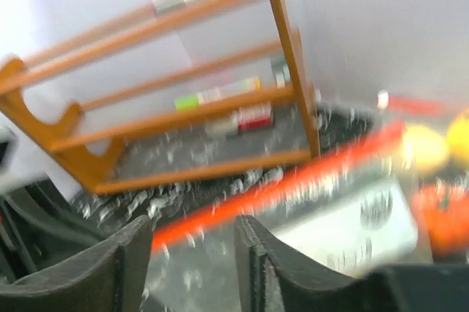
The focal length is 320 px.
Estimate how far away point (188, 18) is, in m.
0.375
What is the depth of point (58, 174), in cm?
75.8
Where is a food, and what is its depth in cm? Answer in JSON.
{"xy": [441, 204], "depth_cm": 35.7}
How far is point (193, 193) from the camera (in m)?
0.608
